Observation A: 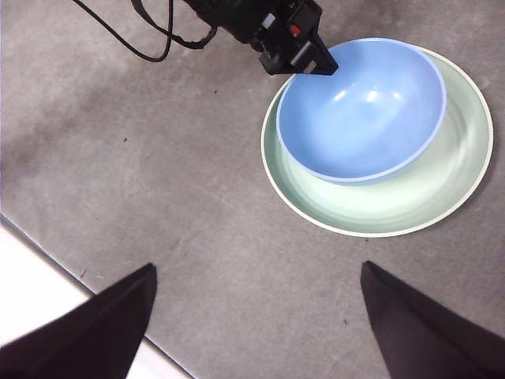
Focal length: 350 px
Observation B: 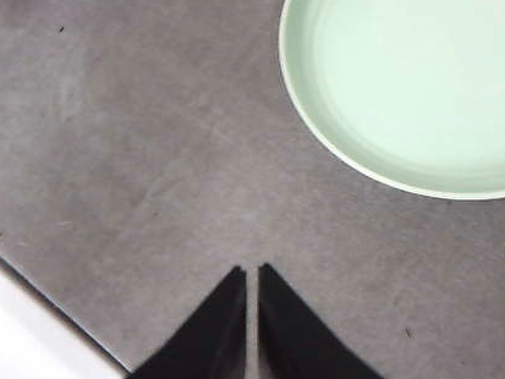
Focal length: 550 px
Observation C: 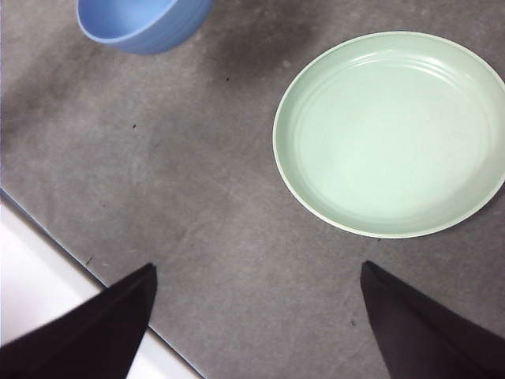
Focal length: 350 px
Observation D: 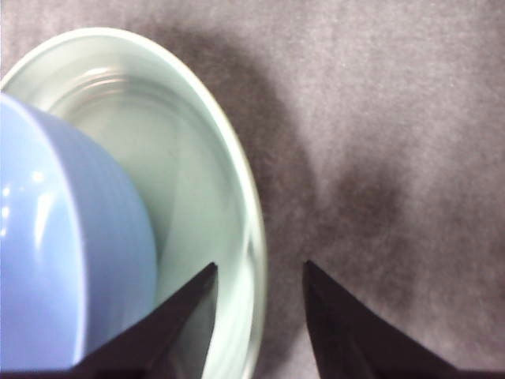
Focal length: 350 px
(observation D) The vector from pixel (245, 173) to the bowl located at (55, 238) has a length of 11cm.
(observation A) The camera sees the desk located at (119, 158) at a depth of 42cm.
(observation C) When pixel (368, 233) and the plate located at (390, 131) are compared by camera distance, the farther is the plate located at (390, 131).
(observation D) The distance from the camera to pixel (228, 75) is 15cm.
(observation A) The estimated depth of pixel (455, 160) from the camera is 32cm.
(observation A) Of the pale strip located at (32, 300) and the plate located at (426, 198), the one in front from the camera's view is the plate.
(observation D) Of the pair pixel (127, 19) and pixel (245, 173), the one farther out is pixel (127, 19).
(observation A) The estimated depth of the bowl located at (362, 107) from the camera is 35cm.
